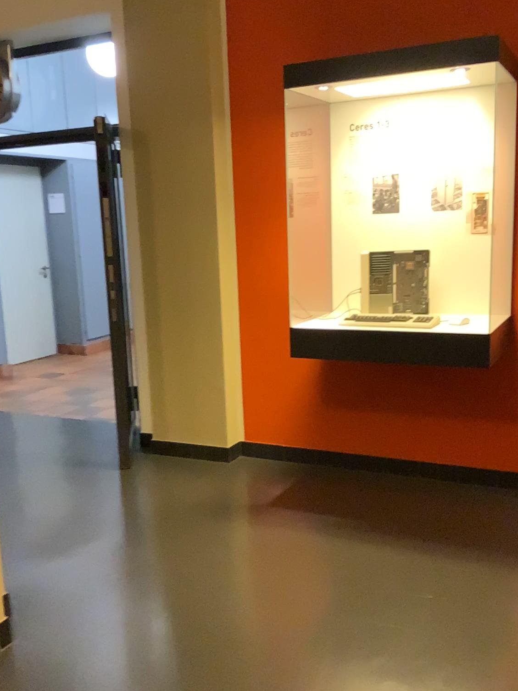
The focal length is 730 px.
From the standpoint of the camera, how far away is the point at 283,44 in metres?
3.90

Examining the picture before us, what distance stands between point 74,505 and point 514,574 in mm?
2121

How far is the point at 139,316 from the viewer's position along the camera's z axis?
4464mm

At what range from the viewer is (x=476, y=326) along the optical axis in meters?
3.26

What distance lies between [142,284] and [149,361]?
469 mm

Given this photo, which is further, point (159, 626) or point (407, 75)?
point (407, 75)

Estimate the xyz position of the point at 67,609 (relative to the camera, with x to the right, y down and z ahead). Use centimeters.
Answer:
(-71, 98, 271)

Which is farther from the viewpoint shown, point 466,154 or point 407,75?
point 466,154

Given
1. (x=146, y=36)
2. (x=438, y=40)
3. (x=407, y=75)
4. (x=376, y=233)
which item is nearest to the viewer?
(x=407, y=75)

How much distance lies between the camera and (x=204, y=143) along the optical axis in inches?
159

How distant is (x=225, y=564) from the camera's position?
3040 millimetres

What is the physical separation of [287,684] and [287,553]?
888 mm

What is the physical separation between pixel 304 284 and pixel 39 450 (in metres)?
1.99

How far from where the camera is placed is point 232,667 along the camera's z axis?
2.33m

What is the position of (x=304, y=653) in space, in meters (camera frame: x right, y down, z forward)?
(0.15, 1.00, 2.39)

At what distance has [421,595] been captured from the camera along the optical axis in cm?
272

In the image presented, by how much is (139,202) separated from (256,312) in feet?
3.12

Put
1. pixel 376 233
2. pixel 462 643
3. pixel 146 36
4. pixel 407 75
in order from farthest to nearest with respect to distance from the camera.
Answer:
pixel 146 36, pixel 376 233, pixel 407 75, pixel 462 643

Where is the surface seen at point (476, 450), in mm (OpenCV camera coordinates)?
(1131, 545, 3837)

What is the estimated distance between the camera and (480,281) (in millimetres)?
3656

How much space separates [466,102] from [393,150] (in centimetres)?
41

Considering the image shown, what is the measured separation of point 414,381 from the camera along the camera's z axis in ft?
12.9
